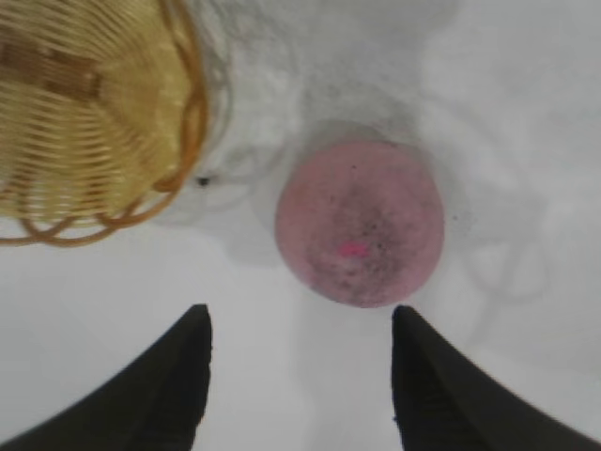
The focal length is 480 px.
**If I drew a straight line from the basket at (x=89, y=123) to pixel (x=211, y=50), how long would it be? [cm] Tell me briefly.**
Close to 5.6 centimeters.

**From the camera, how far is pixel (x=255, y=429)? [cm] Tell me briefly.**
Around 24.4 centimeters.

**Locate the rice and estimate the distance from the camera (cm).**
I don't see the rice anywhere in the frame.

